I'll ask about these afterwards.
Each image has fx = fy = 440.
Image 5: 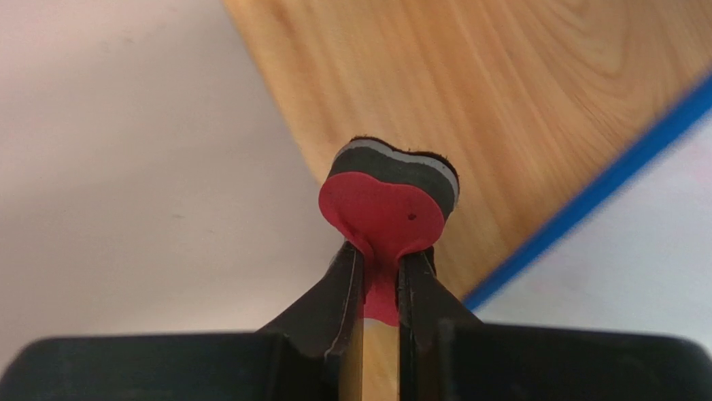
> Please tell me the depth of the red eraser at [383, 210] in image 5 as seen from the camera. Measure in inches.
4.9 inches.
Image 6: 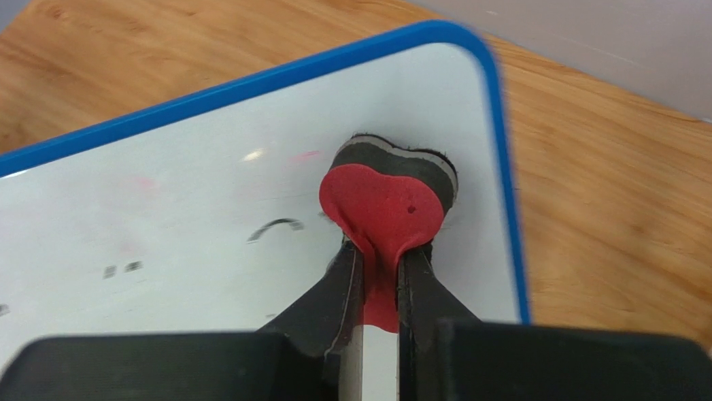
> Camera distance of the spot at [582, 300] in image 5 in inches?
7.1 inches.
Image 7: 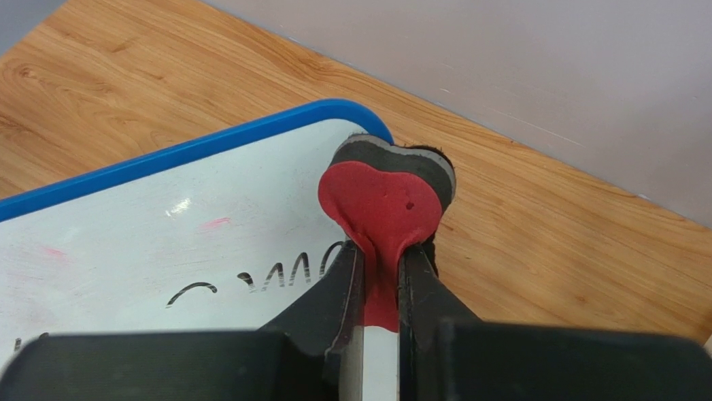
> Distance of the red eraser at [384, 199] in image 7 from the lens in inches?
4.8 inches.
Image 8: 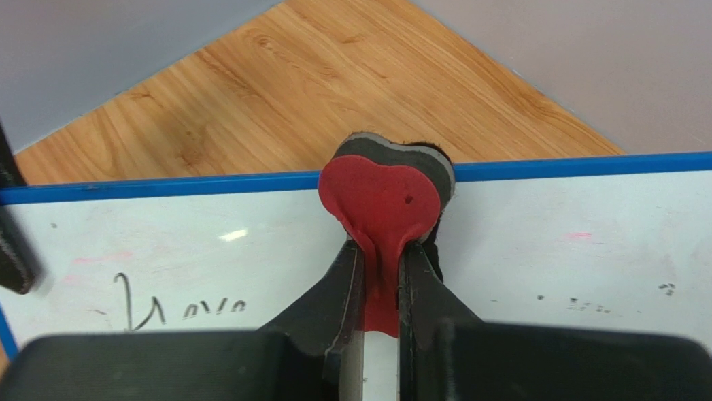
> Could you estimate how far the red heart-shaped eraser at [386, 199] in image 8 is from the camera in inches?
4.9 inches.
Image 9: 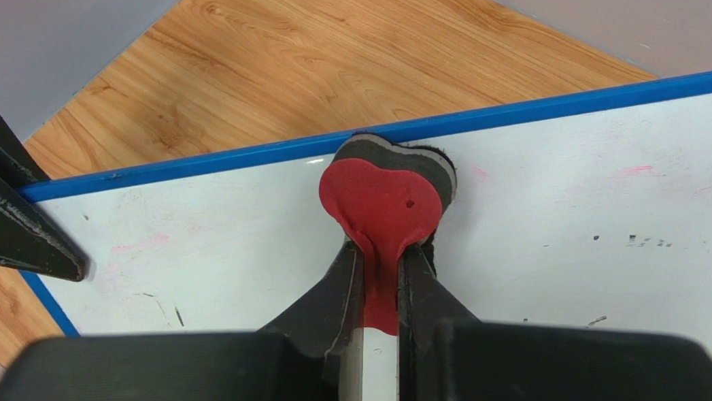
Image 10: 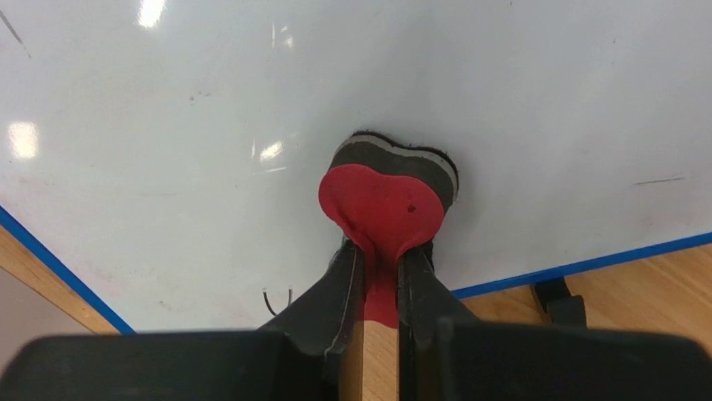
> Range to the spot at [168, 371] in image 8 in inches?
1.3 inches.
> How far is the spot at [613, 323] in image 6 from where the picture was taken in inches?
10.6 inches.
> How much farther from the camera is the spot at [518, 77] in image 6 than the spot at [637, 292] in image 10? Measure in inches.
5.8 inches.
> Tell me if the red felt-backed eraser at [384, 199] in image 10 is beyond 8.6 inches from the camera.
No.
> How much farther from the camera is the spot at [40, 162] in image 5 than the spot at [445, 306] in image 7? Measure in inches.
3.4 inches.
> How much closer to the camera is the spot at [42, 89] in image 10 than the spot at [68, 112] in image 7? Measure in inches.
10.2 inches.
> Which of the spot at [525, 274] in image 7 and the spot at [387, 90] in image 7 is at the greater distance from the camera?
The spot at [387, 90] in image 7.
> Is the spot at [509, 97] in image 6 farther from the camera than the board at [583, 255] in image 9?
Yes.
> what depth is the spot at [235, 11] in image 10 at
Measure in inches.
5.0 inches.
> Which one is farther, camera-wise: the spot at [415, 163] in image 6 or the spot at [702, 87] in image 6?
The spot at [702, 87] in image 6.
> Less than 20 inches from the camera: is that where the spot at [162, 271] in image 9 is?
Yes.
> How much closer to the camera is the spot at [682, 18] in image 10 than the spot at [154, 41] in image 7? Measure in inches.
12.3 inches.
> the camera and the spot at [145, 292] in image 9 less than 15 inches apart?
Yes.
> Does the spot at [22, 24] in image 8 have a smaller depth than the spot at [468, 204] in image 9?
No.
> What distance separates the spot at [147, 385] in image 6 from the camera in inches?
1.3 inches.
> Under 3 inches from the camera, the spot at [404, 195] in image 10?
No.
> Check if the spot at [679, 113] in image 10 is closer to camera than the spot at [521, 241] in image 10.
Yes.
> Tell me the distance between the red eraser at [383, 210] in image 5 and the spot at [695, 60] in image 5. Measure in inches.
6.8 inches.
